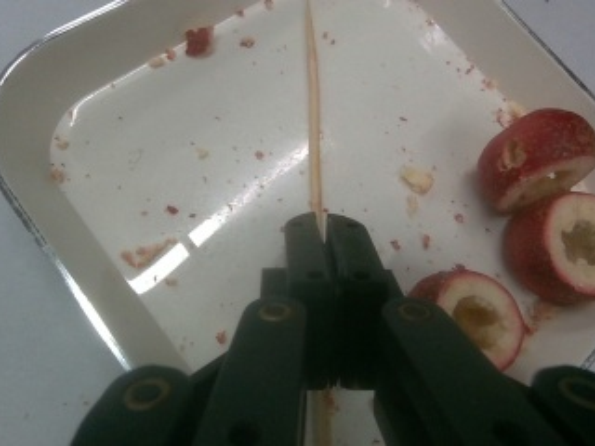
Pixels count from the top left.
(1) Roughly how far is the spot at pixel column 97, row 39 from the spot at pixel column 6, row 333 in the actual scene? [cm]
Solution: I'd say 8.0cm.
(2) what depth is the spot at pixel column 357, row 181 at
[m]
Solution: The spot at pixel column 357, row 181 sits about 0.122m away.
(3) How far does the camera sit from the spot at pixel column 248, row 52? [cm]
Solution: 12.7cm from the camera.
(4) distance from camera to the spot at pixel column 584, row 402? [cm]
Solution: Somewhere near 5.4cm.
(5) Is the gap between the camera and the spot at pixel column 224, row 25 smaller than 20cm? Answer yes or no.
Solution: yes
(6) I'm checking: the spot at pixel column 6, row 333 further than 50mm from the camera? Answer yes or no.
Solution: yes
